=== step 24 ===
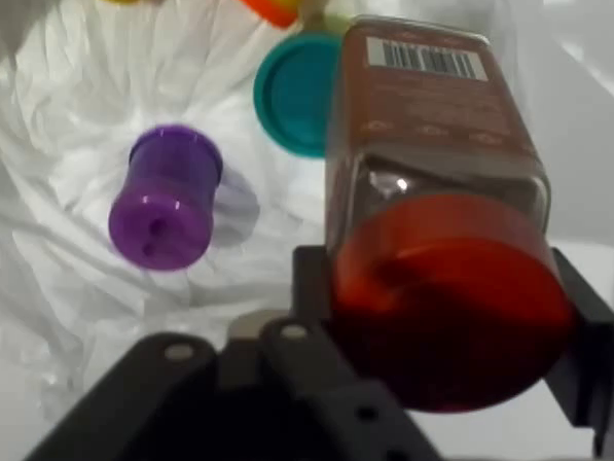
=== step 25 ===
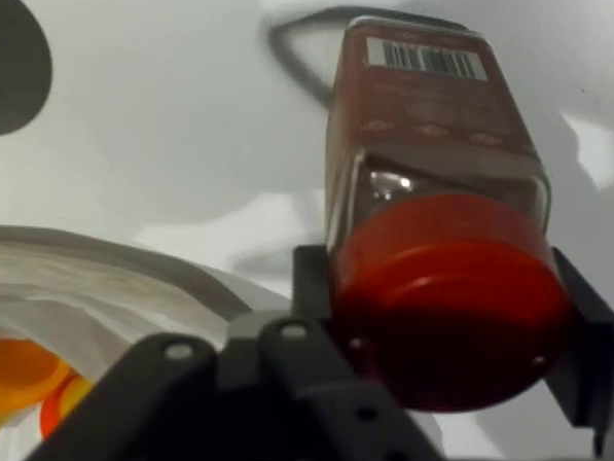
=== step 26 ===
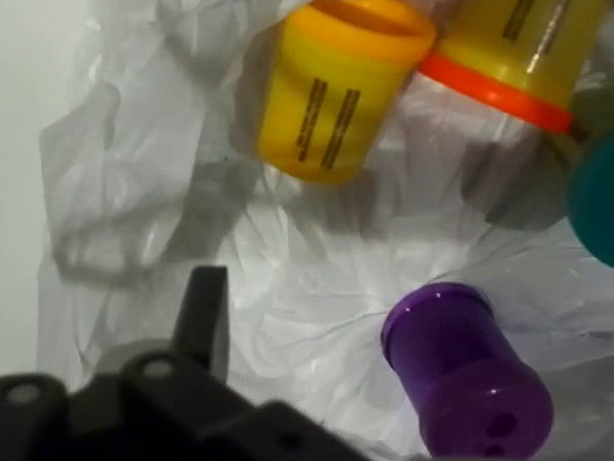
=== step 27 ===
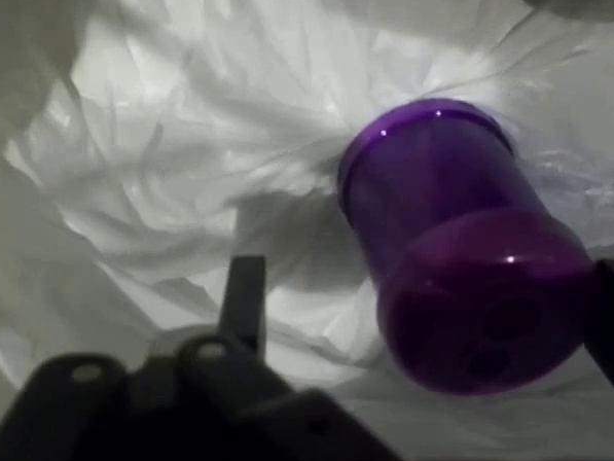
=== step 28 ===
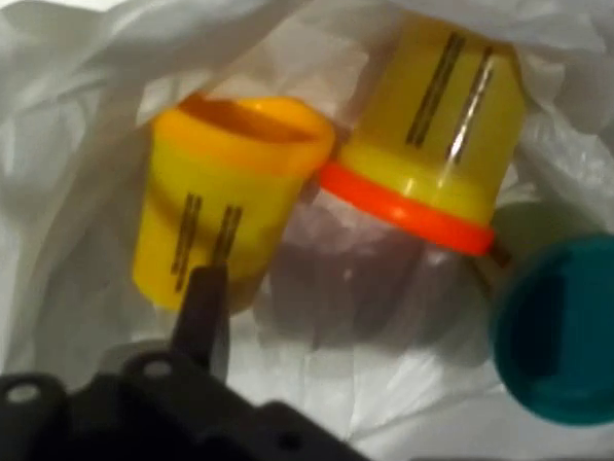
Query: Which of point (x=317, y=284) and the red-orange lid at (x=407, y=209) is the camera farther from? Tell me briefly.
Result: Of point (x=317, y=284) and the red-orange lid at (x=407, y=209), the camera is farther from point (x=317, y=284).
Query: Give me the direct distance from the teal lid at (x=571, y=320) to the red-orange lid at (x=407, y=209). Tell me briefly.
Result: distance from the teal lid at (x=571, y=320) to the red-orange lid at (x=407, y=209) is roughly 5.2cm
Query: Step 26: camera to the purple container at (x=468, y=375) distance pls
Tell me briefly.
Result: The distance from the camera to the purple container at (x=468, y=375) is 25.5cm.
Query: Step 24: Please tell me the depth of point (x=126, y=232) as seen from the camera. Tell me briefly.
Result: The z-distance from the camera to point (x=126, y=232) is 33.1cm.
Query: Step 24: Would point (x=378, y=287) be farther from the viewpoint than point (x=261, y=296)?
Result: no
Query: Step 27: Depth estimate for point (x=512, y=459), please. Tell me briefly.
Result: Looking through the camera, point (x=512, y=459) is about 24.0cm away.
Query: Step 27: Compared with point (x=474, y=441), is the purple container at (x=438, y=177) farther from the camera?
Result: no
